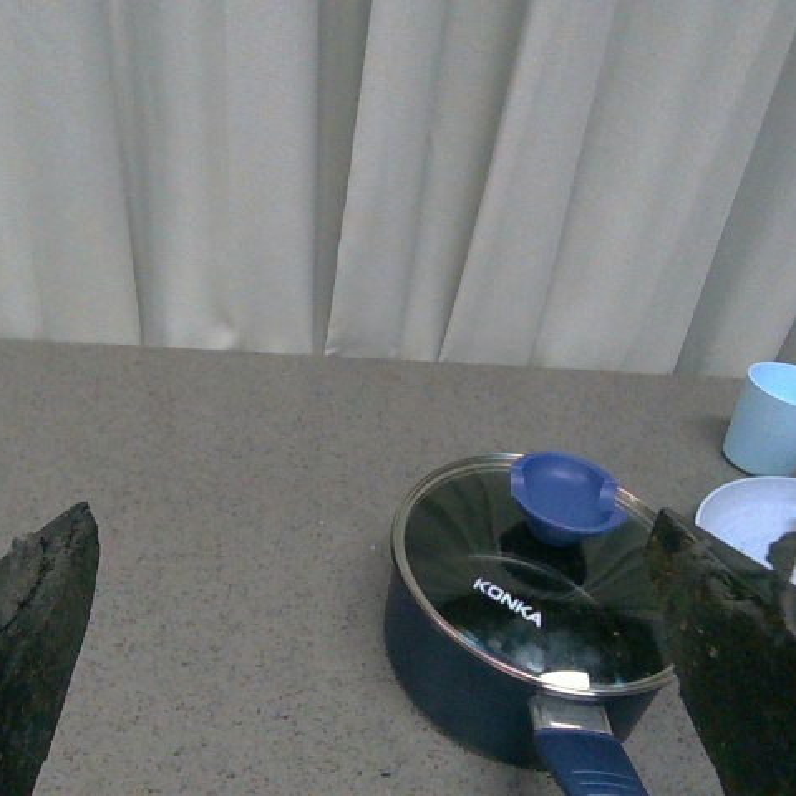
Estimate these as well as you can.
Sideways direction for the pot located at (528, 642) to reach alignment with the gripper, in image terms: left.
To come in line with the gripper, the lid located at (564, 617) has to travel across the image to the left.
